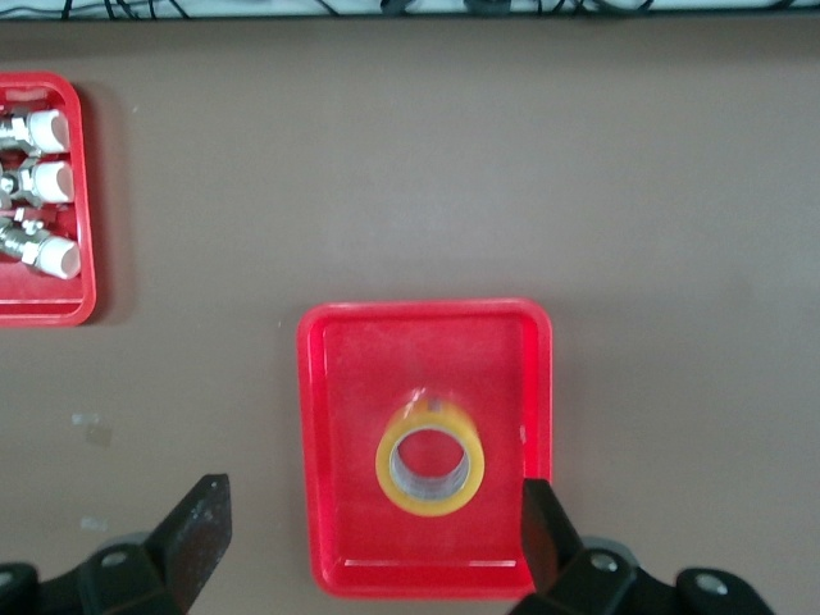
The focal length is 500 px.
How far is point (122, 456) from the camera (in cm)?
58.4
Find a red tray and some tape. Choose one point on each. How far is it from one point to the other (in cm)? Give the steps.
Red tray: pixel (479, 352), depth: about 54.6 cm
Tape: pixel (426, 496), depth: about 52.6 cm
Offset in the image plane: about 16.2 cm
Depth offset = 54.6 - 52.6 = 2.0 cm
Distance = sqrt(offset in the image plane^2 + depth offset^2) = sqrt(16.2^2 + 2.0^2) = 16.3 cm
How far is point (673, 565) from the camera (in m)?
0.559
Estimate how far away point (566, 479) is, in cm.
55.6
